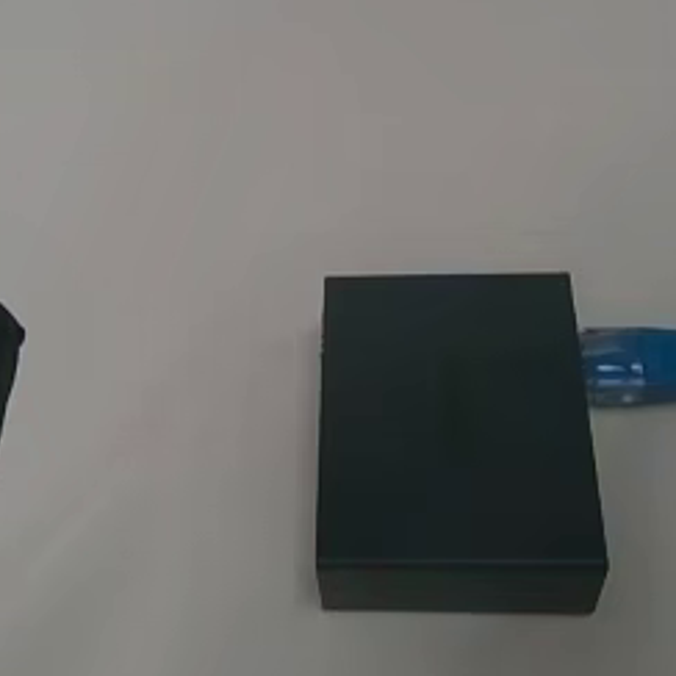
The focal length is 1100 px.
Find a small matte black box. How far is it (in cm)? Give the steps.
Location: (464, 441)
Opposite edges: (462, 275), (462, 610)
Apparent size = 610 - 275 = 335 px
True size ≈ 5.7 cm
Depth = focal length × true size / apparent size = 1100 × 5.7 / 335 = 18.7 cm
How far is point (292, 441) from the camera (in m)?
0.202
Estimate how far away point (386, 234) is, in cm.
22.9
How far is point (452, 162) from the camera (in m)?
0.239
